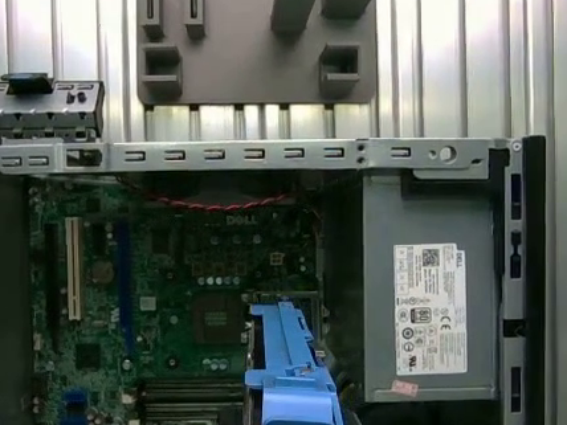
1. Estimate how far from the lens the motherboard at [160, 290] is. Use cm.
roughly 44.0 cm
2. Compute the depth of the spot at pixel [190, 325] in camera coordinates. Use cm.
roughly 44.2 cm
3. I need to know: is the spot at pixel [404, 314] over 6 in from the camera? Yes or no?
yes
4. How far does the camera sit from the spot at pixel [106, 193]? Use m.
roughly 0.437 m
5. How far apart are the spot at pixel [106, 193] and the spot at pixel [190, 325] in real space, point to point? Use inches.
roughly 5.2 in
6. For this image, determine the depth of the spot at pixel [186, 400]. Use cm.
roughly 43.8 cm
